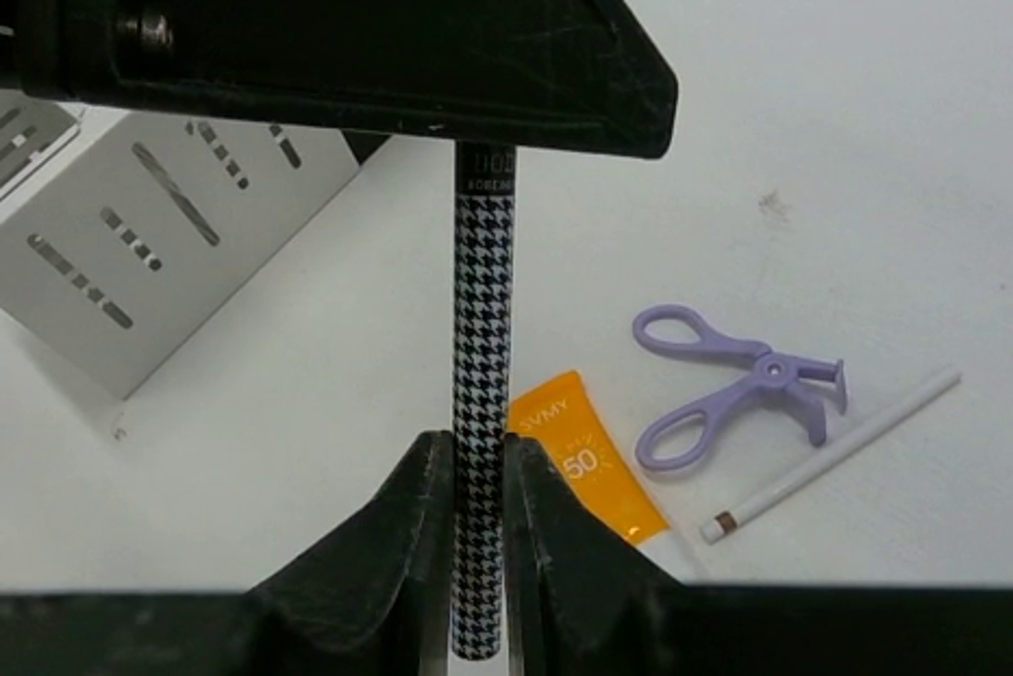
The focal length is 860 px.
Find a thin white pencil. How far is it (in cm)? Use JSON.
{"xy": [942, 381], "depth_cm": 34.9}
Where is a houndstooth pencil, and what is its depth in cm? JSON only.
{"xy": [481, 164], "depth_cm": 13.4}
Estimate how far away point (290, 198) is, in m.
0.476
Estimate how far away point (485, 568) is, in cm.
14.7
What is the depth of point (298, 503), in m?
0.403
